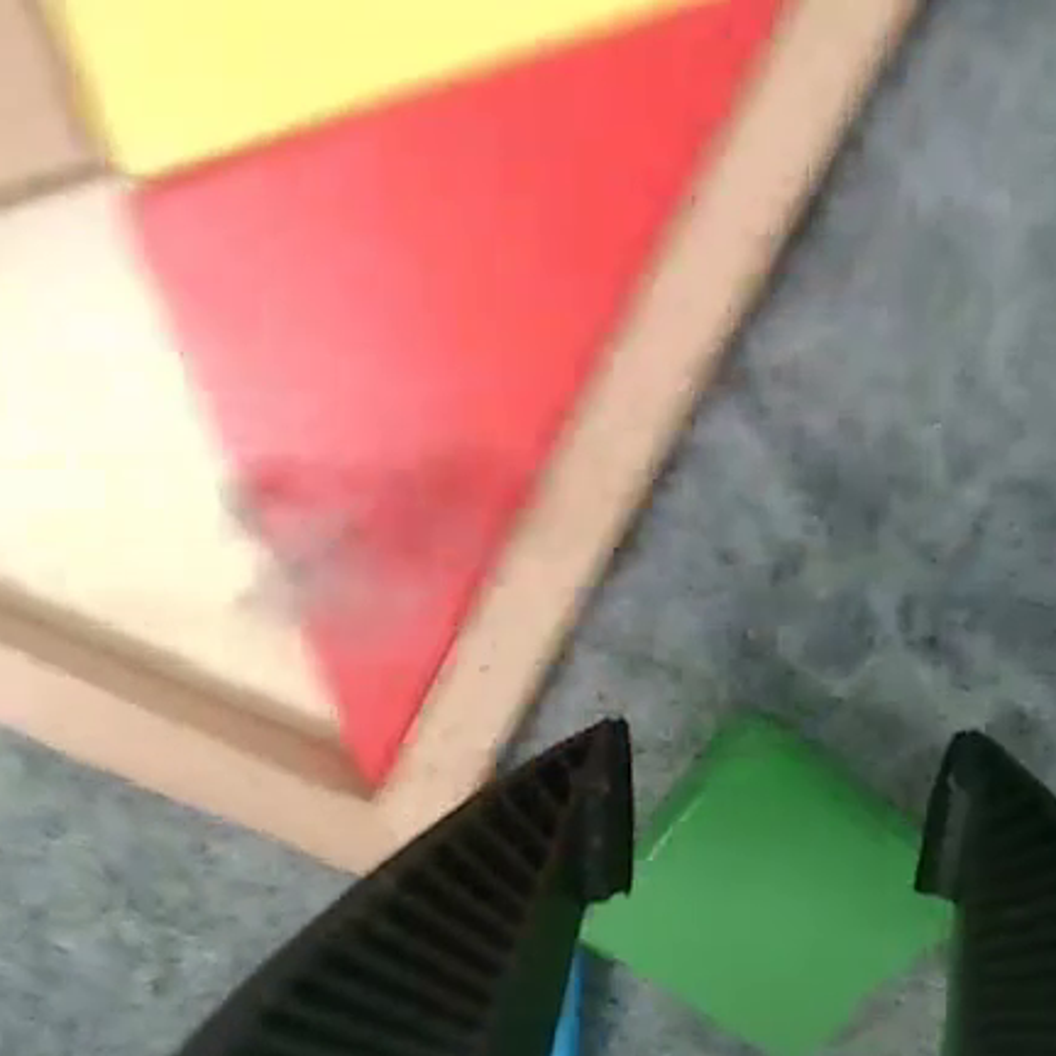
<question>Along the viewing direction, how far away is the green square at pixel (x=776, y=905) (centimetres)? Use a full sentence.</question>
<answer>From the viewpoint of this photo, the green square at pixel (x=776, y=905) is 13.6 centimetres away.</answer>
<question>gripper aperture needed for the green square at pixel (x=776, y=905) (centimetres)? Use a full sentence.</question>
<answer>To fit around the green square at pixel (x=776, y=905), the fingers should spread 3.6 centimetres.</answer>
